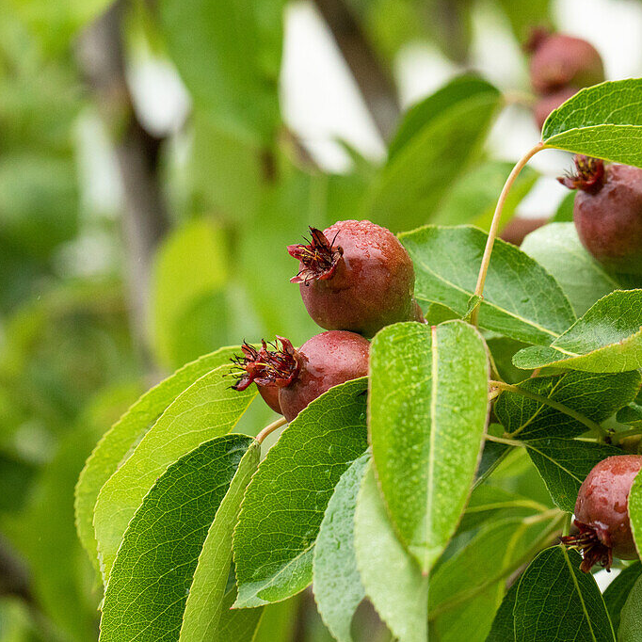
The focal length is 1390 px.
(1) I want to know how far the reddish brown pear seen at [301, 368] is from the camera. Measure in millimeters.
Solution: About 310 mm.
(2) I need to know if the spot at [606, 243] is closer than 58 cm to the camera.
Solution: Yes.
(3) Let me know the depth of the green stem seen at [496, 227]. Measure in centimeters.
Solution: About 32.7 cm.
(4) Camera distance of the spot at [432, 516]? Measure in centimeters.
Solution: About 26.7 cm.
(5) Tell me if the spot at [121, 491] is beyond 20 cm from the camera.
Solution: Yes.
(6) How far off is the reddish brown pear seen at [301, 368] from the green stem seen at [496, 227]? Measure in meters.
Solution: About 0.058 m.
